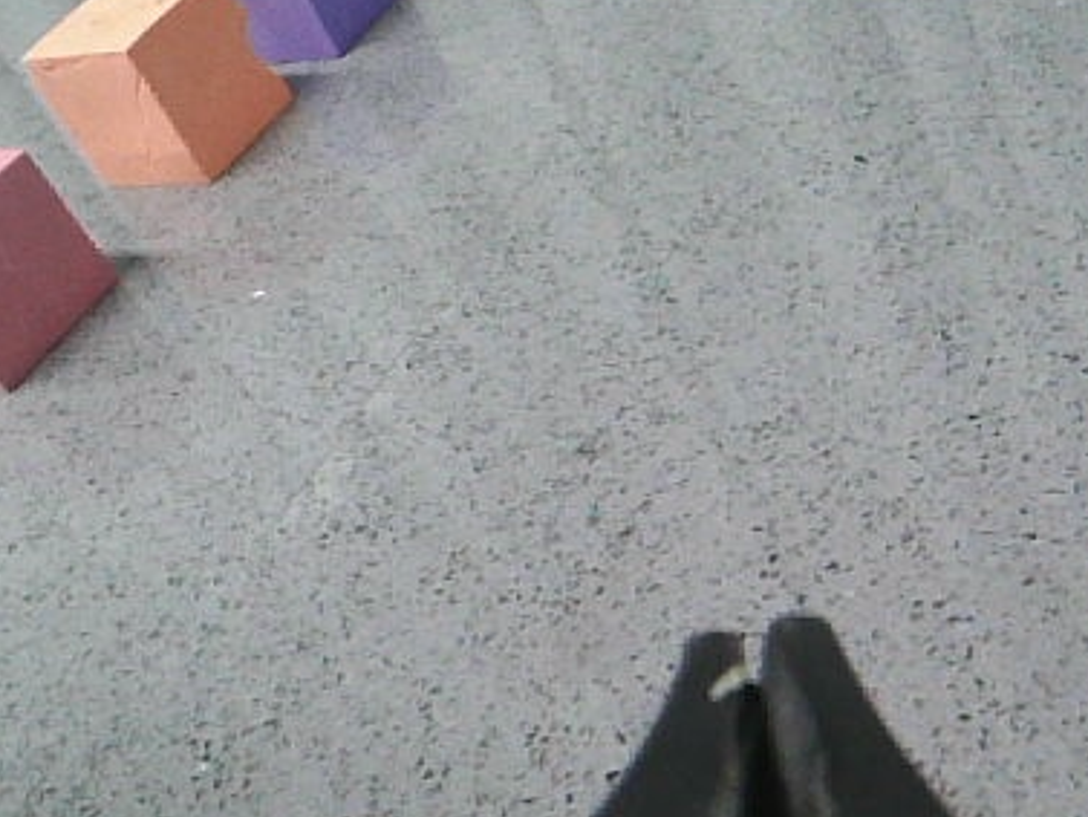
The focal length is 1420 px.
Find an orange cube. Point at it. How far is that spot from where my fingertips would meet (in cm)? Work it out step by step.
Where the fingertips would meet: pixel (788, 734), depth ≈ 11.7 cm
Orange cube: pixel (148, 73), depth ≈ 53.7 cm
Forward = object depth - fingertip depth = 53.7 - 11.7 = 42.0 cm
Right of the fingertips ≈ -22.9 cm
Down from the fingertips ≈ -13.4 cm
Distance = sqrt(forward^2 + right^2 + down^2) = sqrt(42.0^2 + (-22.9)^2 + (-13.4)^2) = 49.7 cm
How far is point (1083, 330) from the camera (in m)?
0.359
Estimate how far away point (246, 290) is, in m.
0.492
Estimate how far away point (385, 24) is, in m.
0.630
